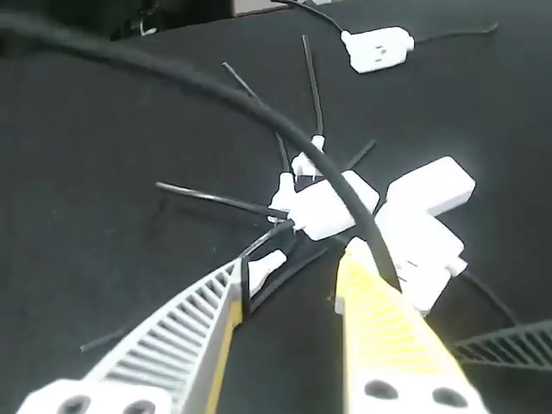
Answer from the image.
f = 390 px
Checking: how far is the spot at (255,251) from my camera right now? 24.9 centimetres.
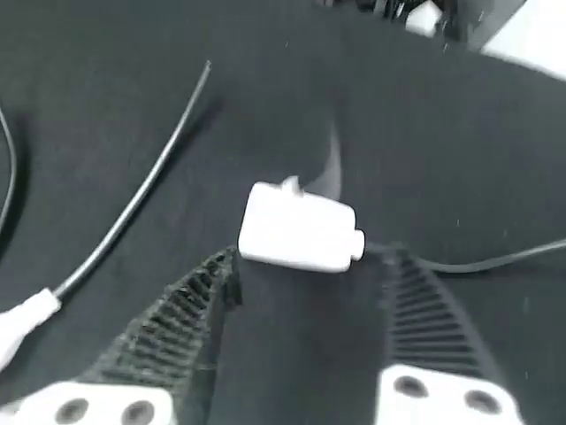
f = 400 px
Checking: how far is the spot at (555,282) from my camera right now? 21.0 centimetres.
